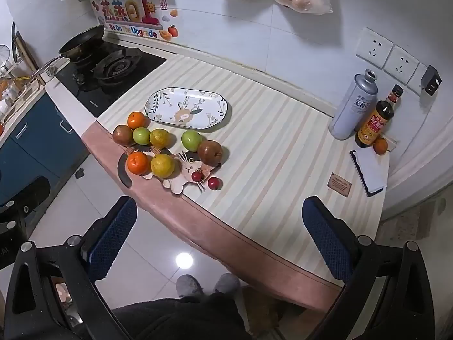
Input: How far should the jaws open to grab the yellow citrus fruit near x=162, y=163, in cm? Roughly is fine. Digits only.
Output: 6
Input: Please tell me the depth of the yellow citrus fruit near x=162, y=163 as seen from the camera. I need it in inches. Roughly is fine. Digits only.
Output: 19
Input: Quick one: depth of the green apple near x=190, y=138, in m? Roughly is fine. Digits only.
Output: 0.53
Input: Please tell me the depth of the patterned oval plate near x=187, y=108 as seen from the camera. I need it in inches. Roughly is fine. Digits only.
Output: 25
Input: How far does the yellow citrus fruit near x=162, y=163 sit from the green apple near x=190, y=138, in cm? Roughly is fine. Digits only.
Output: 10
